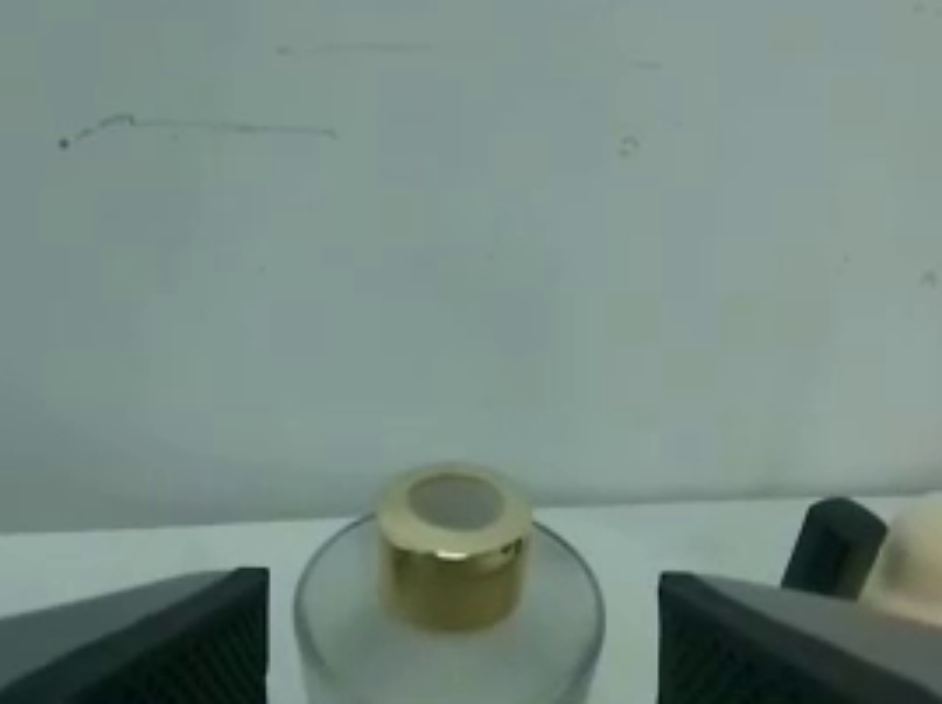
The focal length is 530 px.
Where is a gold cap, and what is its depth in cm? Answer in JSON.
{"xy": [449, 523], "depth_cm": 9.2}
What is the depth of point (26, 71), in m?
0.210
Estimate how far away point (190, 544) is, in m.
0.219
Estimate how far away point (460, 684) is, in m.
0.083
